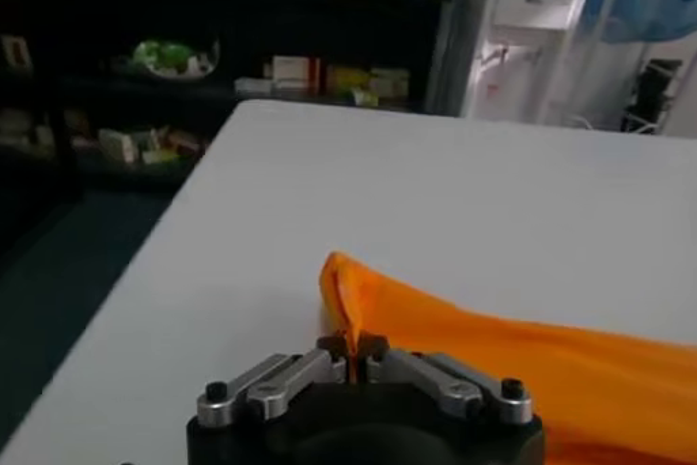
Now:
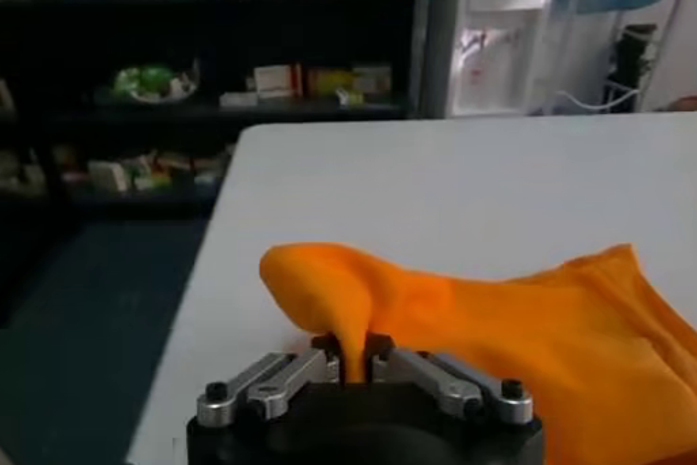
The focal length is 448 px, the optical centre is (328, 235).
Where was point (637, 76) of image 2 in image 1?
[658, 111]
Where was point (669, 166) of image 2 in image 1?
[661, 189]
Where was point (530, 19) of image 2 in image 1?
[554, 40]
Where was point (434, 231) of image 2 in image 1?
[409, 221]
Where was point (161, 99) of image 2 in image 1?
[176, 76]
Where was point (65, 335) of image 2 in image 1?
[52, 296]
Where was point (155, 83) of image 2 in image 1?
[173, 59]
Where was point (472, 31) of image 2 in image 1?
[493, 45]
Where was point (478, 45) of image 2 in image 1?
[499, 59]
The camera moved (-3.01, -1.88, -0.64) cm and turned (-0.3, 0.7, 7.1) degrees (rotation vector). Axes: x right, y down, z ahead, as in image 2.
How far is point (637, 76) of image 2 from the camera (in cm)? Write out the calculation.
Same point in image 1: (658, 111)
Lens distortion: small
With the camera's turn undone = (658, 111) rotated by (0.3, -0.7, -7.1) degrees = (632, 70)
Disparity in y = 70 - 76 = -6 px, too small to triangulate
Estimated depth: about 166.1 cm
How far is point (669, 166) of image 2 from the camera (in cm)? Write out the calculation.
Same point in image 1: (661, 189)
Lens distortion: small
With the camera's turn undone = (661, 189) rotated by (0.3, -0.7, -7.1) degrees = (645, 147)
Disparity in x = 645 - 669 = -24 px
Pixels from centre = 645 - 328 = 317 px
Depth = (focal length * move right - pixels from centre * move ahead) / disparity = (448 * (-3.01) - 317 * (-0.64)) / (-24) = (-1348.48 - (-202.88)) / (-24) = -1145.6 / (-24) = 47.7 cm
